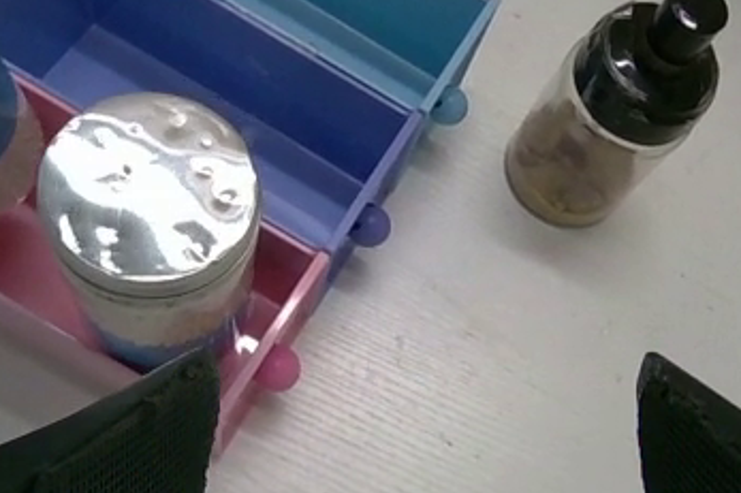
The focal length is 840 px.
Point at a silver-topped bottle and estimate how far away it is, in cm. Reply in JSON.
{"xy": [148, 186], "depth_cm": 22.2}
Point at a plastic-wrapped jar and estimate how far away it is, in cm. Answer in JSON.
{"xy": [622, 101], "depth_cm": 33.6}
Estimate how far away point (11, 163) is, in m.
0.268
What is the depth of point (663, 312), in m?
0.428
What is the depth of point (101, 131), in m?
0.225
